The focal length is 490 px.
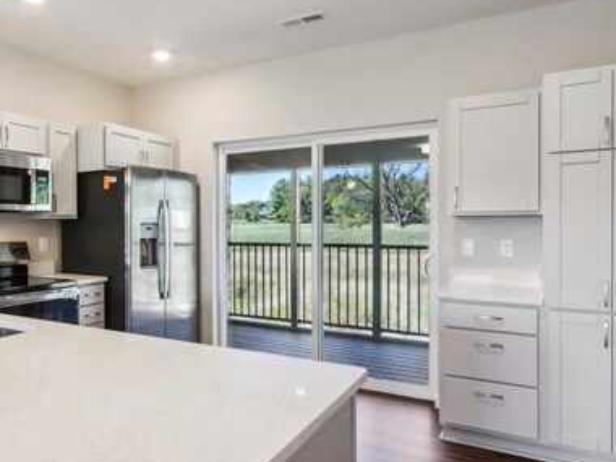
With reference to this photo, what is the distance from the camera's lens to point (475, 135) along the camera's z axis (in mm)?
3445

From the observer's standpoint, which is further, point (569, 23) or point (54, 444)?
point (569, 23)

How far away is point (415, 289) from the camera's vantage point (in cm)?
423

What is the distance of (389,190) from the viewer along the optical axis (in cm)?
416

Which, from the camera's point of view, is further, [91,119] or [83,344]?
[91,119]

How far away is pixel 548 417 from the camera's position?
9.97 ft

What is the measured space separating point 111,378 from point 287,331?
11.4 feet

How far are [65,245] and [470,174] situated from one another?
3374 mm

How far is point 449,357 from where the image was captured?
3.28 meters

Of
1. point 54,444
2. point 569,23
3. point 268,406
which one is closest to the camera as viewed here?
point 54,444

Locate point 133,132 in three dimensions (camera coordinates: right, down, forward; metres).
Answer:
(-1.58, -0.89, 4.19)

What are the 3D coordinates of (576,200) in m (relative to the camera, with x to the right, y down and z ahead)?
(1.48, -0.18, 3.01)

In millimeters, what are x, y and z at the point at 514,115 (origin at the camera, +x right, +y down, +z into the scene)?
(1297, -742, 3357)

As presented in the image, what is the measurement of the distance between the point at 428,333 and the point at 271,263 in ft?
5.04

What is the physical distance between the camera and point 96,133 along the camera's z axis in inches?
154

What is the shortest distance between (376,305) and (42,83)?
140 inches

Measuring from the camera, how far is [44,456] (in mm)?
838

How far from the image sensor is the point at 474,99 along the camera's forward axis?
11.3 feet

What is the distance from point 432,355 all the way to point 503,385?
0.87 m

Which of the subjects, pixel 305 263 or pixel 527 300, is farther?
pixel 305 263

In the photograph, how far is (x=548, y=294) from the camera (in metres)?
3.07

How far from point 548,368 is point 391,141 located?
1.99 meters

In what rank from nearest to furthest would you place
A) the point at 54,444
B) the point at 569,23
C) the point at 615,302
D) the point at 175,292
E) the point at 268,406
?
1. the point at 54,444
2. the point at 268,406
3. the point at 615,302
4. the point at 569,23
5. the point at 175,292
